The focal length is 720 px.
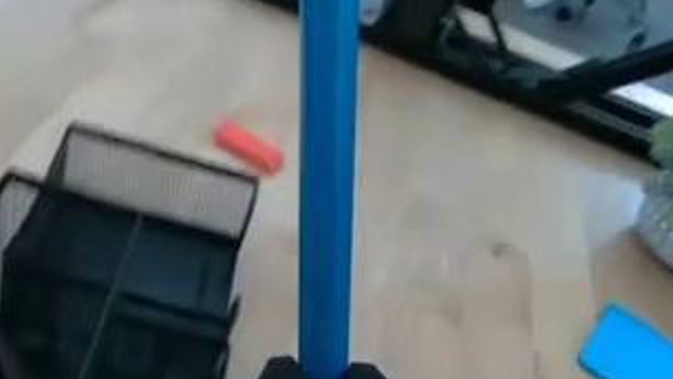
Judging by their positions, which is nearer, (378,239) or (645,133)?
(378,239)

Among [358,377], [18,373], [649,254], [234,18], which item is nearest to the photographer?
[358,377]

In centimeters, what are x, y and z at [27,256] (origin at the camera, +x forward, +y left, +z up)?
(27.9, 12.6, -2.7)

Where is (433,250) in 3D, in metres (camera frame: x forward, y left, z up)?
(0.473, -0.062, -0.041)

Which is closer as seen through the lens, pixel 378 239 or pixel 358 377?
pixel 358 377

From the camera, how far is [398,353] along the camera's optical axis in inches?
15.45

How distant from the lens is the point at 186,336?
0.303 metres

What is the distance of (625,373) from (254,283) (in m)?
0.231

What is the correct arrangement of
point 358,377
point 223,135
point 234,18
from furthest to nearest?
point 234,18, point 223,135, point 358,377

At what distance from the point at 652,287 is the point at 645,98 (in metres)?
0.281

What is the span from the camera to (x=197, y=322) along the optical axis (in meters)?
0.302

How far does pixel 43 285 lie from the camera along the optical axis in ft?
0.935

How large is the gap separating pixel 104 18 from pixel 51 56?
7.4 cm

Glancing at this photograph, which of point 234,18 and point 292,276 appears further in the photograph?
point 234,18

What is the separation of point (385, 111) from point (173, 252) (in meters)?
0.256

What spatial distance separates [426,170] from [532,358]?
0.168 m

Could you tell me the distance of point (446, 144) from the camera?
1.911 ft

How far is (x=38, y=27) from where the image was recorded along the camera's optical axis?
19.99 inches

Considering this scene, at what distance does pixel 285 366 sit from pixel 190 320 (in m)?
0.211

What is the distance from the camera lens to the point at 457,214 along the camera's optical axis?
0.513 m

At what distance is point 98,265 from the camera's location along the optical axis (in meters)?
0.276

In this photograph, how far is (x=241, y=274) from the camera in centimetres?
39.5

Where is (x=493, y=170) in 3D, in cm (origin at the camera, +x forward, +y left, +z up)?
(57.5, -12.0, 1.3)
